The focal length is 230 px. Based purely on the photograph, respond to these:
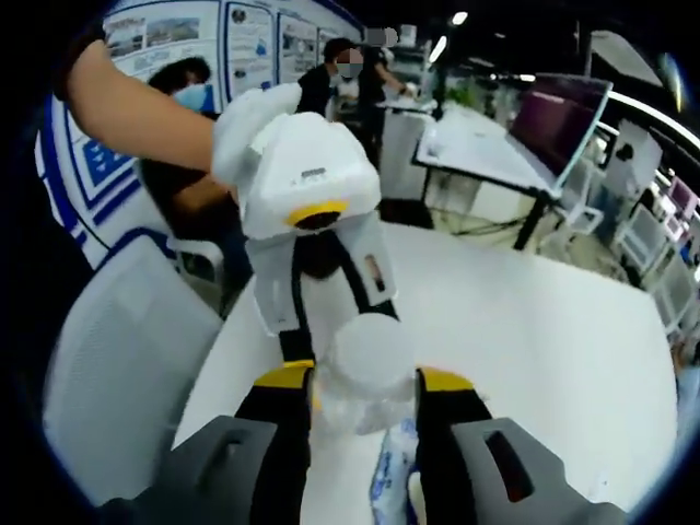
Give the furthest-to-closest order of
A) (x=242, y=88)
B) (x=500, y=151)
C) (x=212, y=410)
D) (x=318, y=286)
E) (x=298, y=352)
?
(x=242, y=88) → (x=500, y=151) → (x=318, y=286) → (x=212, y=410) → (x=298, y=352)

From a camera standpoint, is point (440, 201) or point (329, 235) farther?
point (440, 201)

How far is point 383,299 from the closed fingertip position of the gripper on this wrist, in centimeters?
4.5

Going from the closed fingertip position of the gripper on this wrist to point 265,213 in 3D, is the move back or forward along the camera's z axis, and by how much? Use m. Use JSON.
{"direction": "back", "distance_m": 0.042}

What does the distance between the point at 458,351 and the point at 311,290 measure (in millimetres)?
209

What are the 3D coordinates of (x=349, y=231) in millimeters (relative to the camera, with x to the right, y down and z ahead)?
(-7, -23, 149)

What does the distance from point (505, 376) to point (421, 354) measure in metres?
0.118

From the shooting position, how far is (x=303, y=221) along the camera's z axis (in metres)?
0.097

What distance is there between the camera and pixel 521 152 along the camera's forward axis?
39.3cm

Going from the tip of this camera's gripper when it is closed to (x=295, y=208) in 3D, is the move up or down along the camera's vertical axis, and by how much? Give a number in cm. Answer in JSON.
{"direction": "up", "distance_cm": 7.8}

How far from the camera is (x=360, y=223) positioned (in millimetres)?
150

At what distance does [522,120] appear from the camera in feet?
1.305

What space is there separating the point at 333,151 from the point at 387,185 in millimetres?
1760

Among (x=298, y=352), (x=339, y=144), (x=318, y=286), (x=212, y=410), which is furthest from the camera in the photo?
(x=318, y=286)

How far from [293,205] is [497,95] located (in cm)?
510.6

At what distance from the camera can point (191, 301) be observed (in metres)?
0.221

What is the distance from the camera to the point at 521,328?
271mm

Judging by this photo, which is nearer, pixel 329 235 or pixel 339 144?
pixel 339 144

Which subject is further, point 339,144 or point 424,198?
point 424,198

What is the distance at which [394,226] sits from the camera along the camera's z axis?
0.414 meters

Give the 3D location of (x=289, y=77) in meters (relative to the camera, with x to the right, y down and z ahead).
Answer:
(-0.759, -2.016, 1.774)

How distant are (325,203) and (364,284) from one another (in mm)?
77

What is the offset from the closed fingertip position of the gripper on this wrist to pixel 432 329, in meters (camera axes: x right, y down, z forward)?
(0.079, 0.024, 0.147)

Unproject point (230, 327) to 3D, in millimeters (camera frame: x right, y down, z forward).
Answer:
(-170, 80, 263)

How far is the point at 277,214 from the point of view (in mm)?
87

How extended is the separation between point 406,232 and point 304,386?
354 millimetres

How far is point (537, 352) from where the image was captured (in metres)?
0.242
